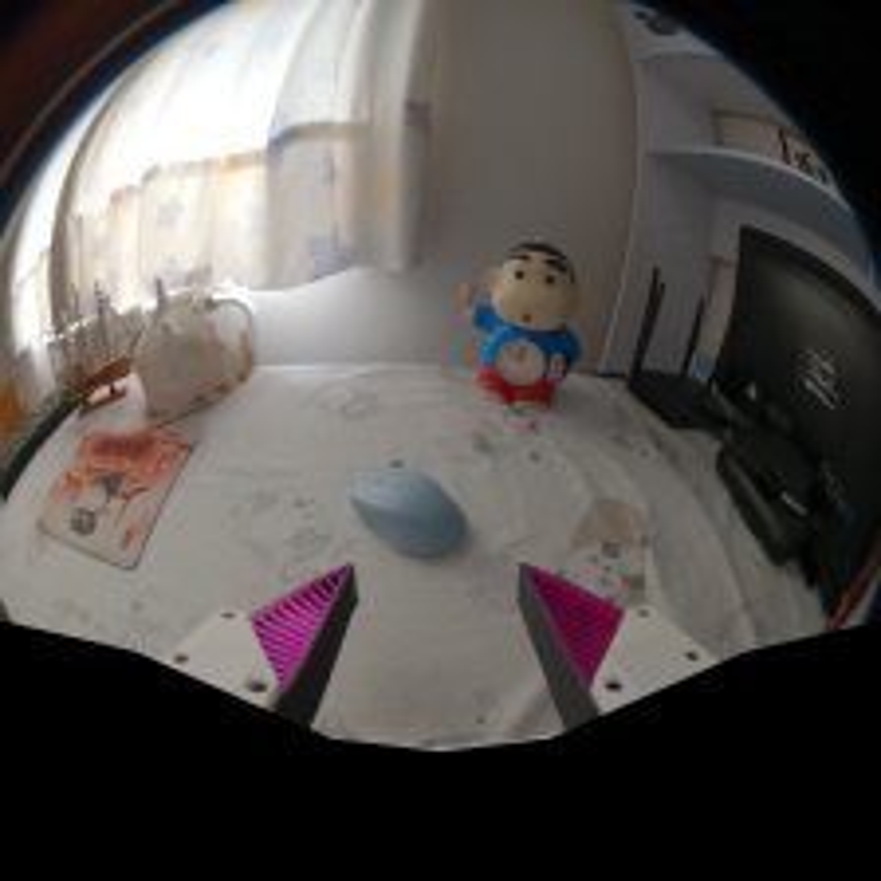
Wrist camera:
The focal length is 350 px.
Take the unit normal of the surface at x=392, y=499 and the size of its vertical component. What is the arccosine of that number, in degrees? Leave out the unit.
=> 13
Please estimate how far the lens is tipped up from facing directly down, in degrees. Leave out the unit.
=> 53
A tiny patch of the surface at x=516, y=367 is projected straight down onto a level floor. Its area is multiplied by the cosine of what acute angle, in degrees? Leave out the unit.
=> 86
